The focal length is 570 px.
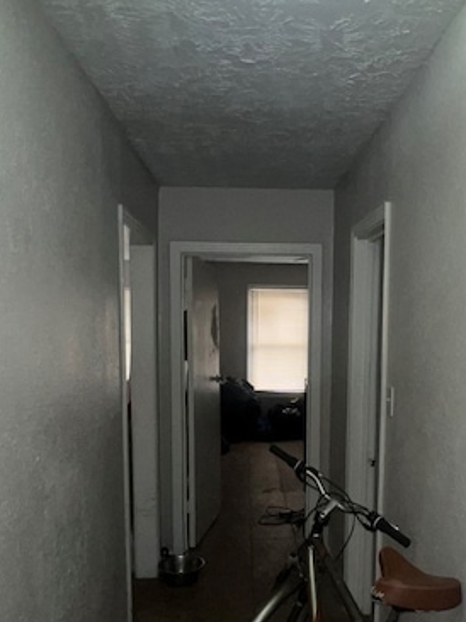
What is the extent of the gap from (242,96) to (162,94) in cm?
28

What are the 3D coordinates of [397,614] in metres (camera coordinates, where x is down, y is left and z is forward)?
(0.79, -0.43, 1.35)

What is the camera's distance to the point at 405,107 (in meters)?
2.04

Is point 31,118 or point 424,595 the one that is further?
point 31,118

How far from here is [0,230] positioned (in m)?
1.32

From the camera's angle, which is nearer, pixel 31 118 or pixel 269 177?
pixel 31 118

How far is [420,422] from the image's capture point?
1.71 meters

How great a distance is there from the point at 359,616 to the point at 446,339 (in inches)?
71.6

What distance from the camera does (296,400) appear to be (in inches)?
294

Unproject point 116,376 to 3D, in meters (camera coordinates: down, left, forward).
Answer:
(0.29, 0.46, 2.37)

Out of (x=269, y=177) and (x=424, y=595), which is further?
(x=269, y=177)

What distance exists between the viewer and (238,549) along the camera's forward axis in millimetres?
3852

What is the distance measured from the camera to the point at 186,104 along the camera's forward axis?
89.4 inches

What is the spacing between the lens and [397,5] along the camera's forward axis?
4.91 feet

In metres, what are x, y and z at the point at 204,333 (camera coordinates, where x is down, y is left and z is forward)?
(0.20, 0.17, 4.10)

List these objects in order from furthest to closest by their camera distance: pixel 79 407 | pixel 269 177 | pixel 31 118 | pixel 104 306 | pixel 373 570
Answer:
pixel 269 177
pixel 373 570
pixel 104 306
pixel 79 407
pixel 31 118

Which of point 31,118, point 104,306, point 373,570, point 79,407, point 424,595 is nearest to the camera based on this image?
point 424,595

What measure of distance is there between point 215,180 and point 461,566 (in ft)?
8.75

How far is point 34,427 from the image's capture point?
4.82 feet

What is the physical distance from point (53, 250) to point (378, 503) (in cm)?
148

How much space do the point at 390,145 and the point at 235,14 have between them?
90cm

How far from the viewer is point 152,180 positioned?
135 inches

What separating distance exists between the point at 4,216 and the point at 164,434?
2449 mm
